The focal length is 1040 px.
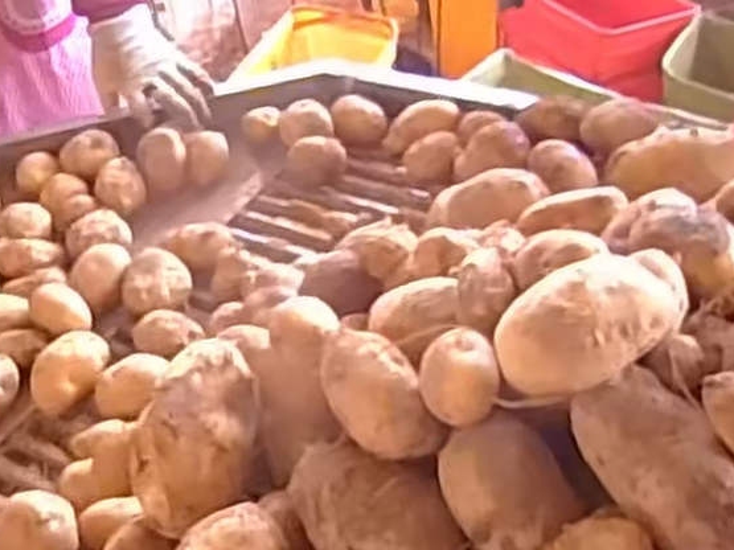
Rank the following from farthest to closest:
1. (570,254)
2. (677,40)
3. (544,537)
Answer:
(677,40), (570,254), (544,537)

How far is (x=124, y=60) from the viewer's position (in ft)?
3.81

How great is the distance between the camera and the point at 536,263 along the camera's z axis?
1.941ft

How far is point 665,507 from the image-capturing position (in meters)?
0.48

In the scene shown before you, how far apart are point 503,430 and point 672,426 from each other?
0.10m

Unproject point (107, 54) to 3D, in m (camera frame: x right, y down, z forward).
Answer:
(-0.292, -0.248, 1.163)

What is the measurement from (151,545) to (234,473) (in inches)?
2.63

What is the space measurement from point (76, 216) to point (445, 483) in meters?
0.63

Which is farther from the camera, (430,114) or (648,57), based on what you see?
(648,57)

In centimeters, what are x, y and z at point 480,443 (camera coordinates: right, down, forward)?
(6.1, 9.0, 55.6)

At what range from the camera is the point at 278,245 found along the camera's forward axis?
1.05 metres

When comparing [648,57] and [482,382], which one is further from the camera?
[648,57]

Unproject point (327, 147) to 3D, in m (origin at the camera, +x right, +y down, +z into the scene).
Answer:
(-0.041, -0.131, 1.066)

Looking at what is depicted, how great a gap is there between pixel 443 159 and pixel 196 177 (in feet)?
0.89

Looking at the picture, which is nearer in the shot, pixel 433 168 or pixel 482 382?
pixel 482 382

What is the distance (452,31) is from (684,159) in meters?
1.13

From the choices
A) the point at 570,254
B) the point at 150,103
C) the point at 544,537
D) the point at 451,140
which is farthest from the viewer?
the point at 150,103

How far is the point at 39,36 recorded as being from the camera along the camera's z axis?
1.28 meters

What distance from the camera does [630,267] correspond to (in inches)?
21.08

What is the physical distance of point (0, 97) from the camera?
4.322ft

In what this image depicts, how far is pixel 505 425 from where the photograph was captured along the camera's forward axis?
0.56 meters

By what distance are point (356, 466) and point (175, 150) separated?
0.62 metres

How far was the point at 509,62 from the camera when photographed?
1436 mm
